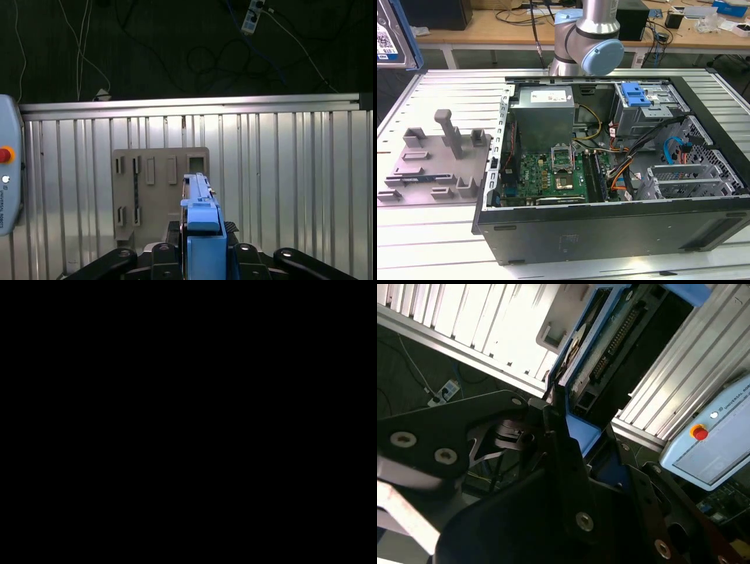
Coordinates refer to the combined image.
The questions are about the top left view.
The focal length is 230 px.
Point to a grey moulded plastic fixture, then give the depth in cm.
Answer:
[160, 192], 49.7 cm

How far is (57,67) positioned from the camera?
1.36m

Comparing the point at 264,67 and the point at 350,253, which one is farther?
the point at 264,67

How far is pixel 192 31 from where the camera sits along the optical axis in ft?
4.32

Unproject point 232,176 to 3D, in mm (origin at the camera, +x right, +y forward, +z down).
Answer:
(103, 502, 72)

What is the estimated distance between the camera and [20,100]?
1.38 m

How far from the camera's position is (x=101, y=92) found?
53.34 inches

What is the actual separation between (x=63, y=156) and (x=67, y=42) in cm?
113.2

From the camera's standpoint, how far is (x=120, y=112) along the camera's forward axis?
505mm

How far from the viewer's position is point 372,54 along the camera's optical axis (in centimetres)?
130.0

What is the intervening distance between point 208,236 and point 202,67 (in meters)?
1.29

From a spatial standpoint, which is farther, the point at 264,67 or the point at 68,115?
the point at 264,67

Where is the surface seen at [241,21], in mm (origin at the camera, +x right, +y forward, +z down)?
(319, 1304, -694)

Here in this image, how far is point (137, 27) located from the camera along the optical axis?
1.33m

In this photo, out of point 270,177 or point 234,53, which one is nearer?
point 270,177

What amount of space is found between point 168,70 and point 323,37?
2.957ft

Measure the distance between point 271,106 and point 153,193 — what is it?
315 mm

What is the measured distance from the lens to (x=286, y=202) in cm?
50.0
